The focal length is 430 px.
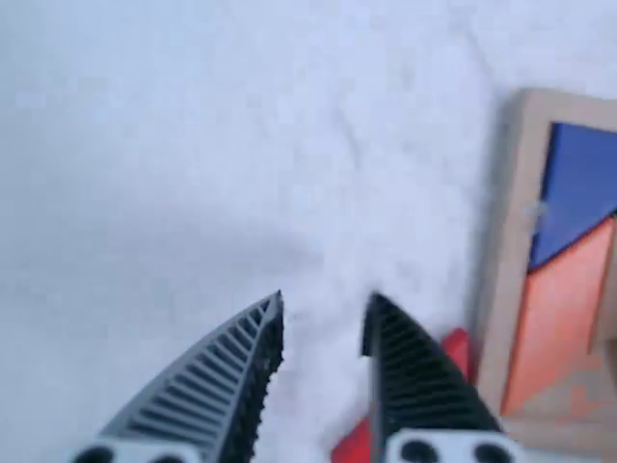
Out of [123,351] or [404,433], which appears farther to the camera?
[123,351]

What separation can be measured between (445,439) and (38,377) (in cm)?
15.3

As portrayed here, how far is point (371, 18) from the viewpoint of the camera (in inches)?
5.83

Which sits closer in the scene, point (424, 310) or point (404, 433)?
point (404, 433)

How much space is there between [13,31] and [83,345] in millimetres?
114

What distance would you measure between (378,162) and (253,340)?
7.9 centimetres

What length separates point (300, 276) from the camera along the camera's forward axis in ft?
0.519

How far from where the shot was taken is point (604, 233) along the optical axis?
5.90 inches

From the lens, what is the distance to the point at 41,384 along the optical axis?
16.4 cm

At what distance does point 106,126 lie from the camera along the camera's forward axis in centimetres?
15.3

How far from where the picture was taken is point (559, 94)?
0.146m

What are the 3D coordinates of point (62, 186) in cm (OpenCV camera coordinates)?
(-8.8, -1.6, 15.6)

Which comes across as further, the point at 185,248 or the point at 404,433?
the point at 185,248

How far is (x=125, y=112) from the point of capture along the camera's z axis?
153 millimetres

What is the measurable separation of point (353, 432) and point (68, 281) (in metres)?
0.119

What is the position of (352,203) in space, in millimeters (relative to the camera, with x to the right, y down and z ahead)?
(16, -10, 155)

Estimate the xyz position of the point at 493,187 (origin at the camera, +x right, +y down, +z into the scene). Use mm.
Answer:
(65, -16, 154)

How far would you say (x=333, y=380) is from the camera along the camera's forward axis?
0.531 ft

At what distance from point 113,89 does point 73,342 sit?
0.305ft

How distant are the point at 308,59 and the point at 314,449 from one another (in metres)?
0.142

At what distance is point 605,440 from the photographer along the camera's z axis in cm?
16.4
